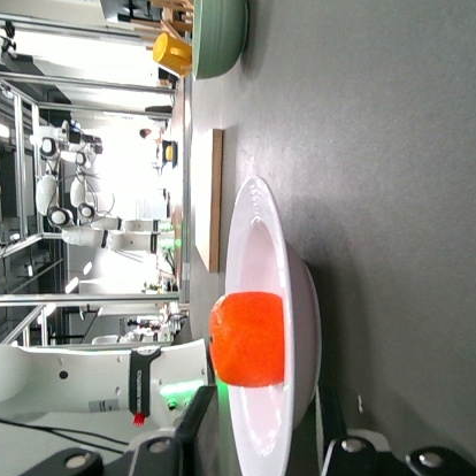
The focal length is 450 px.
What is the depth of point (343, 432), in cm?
12.6
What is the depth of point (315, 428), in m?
0.27
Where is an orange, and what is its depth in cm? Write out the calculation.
Position in the image: (247, 320)
Edge pixels: (246, 292), (246, 386)
Apparent size = 386 - 292 = 94 px
Real size: about 6.1 cm
Depth = focal length * real size / apparent size = 450 * 6.1 / 94 = 29.2 cm
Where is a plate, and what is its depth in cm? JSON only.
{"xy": [262, 263], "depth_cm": 35.2}
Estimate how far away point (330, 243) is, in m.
0.26
